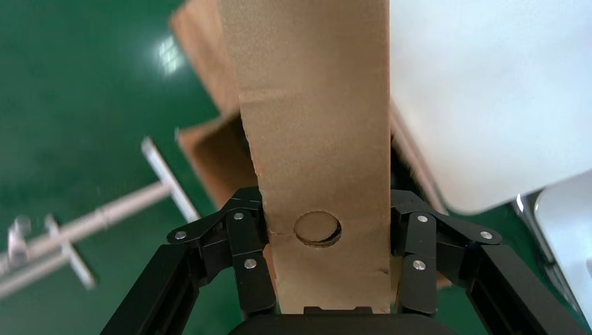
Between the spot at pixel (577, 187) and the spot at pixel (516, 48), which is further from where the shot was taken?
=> the spot at pixel (577, 187)
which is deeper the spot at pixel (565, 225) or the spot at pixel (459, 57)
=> the spot at pixel (565, 225)
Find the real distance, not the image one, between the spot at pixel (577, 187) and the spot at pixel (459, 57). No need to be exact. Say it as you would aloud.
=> sixty-nine centimetres
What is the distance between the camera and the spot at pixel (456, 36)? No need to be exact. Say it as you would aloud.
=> forty-six centimetres
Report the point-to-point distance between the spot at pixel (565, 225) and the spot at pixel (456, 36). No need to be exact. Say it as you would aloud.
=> seventy-eight centimetres
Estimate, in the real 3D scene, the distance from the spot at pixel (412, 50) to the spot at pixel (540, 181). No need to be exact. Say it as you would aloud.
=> thirty-two centimetres
